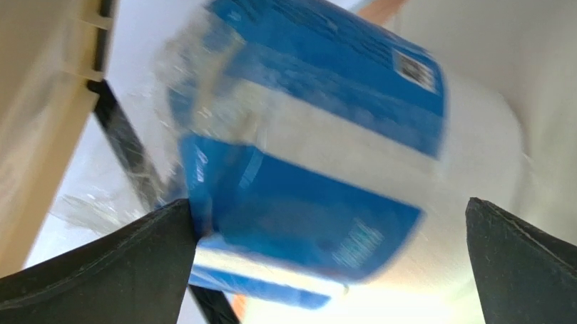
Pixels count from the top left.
In 3D, how far are the fingertips from the blue-wrapped roll near <309, 172>?
A) 0.005 m
B) 0.010 m
C) 0.022 m
D) 0.002 m
C
